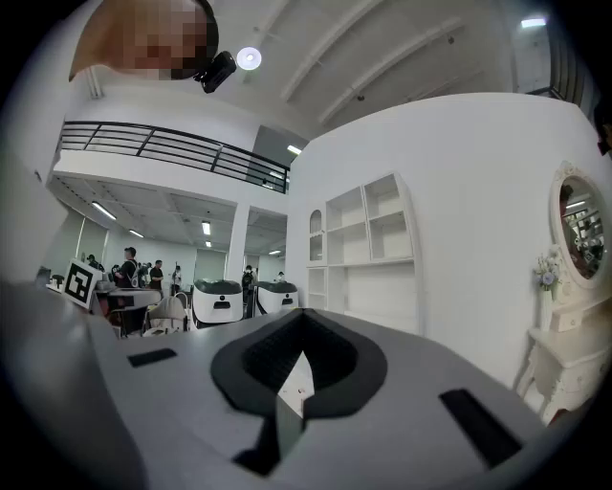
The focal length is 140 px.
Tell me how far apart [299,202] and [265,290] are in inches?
62.75

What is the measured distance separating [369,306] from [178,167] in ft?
10.872

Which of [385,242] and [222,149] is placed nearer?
[385,242]

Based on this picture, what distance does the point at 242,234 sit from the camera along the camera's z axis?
2335mm

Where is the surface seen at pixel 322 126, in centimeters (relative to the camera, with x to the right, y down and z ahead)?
(65.6, -419.8, 453.1)

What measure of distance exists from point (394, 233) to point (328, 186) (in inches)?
46.21

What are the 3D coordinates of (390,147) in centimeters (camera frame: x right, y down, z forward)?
(85.7, -92.6, 118.0)

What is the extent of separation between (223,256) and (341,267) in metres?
7.039

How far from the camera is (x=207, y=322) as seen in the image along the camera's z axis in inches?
45.36

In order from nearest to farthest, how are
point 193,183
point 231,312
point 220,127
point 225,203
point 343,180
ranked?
point 231,312 → point 343,180 → point 193,183 → point 225,203 → point 220,127

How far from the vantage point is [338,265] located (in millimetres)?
1201

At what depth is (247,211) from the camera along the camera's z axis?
243.8cm

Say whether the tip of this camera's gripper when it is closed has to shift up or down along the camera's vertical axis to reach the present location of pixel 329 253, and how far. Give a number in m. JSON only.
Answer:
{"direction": "down", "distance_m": 0.065}

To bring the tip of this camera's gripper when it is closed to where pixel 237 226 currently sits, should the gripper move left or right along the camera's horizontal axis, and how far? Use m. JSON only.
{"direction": "left", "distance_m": 1.134}

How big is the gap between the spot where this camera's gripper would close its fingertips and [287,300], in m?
1.826

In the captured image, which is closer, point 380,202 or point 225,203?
point 380,202

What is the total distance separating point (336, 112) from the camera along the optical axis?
396.2cm

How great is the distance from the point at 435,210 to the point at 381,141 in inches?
37.71

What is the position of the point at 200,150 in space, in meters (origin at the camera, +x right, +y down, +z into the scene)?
(-2.127, -1.821, 2.281)

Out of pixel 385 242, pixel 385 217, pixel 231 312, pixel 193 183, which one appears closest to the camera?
pixel 385 217

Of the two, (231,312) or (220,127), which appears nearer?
(231,312)

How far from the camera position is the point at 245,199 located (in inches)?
96.09

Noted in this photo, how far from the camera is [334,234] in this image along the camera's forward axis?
1402 millimetres

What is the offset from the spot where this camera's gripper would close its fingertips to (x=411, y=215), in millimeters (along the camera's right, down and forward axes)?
(761, -226, 774)

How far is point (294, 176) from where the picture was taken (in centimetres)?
295.7

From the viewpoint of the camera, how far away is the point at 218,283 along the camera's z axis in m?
1.347

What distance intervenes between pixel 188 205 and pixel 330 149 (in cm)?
334.7
